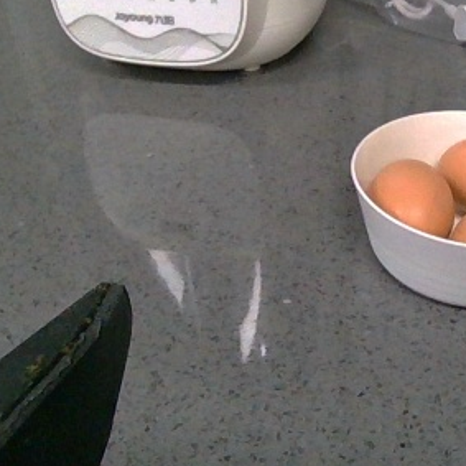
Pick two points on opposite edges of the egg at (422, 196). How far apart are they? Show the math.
Real size ≈ 4.0 cm
Edge pixels: (377, 174), (454, 212)
Size in the image = √((454 − 377)² + (212 − 174)²) = 86 px
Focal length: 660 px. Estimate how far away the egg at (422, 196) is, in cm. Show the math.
Distance = focal length × real size ÷ size in the image = 660 × 4.0 ÷ 86 = 30.7 cm
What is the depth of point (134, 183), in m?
0.379
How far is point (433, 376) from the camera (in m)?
0.260
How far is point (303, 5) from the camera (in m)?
0.498
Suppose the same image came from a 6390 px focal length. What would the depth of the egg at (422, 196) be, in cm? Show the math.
Distance = focal length × real size ÷ size in the image = 6390 × 4.0 ÷ 86 = 297.2 cm
